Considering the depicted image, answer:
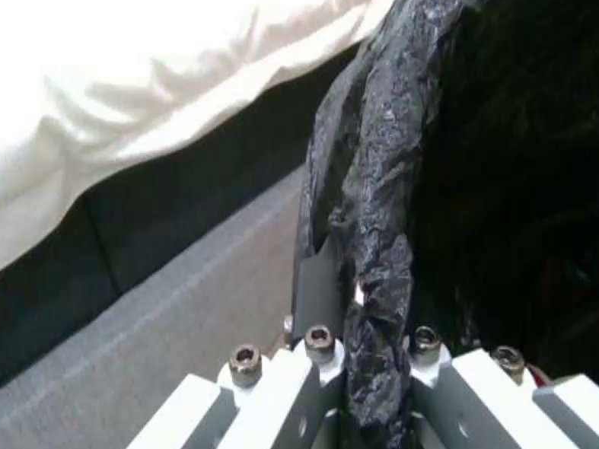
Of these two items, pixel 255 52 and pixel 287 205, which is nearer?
pixel 255 52

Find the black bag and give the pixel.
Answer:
[377,271]

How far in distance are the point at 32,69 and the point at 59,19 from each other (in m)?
0.036

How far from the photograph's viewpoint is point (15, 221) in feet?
0.997

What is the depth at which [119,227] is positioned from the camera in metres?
0.414

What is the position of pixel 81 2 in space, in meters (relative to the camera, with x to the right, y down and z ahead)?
(-0.166, -0.127, 0.296)

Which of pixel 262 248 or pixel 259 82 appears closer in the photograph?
pixel 259 82

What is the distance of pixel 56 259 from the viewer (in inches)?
14.78

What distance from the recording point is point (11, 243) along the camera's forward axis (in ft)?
1.015

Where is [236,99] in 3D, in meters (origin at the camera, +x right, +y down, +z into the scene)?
(-0.071, -0.106, 0.430)

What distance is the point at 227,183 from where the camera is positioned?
0.502 meters

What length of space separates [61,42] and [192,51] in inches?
4.44

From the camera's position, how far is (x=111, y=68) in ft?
1.029

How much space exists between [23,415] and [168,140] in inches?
9.49

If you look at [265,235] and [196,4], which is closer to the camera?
[196,4]

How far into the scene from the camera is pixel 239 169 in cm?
51.0

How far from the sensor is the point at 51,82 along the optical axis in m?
0.282

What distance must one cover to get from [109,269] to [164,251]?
64 mm
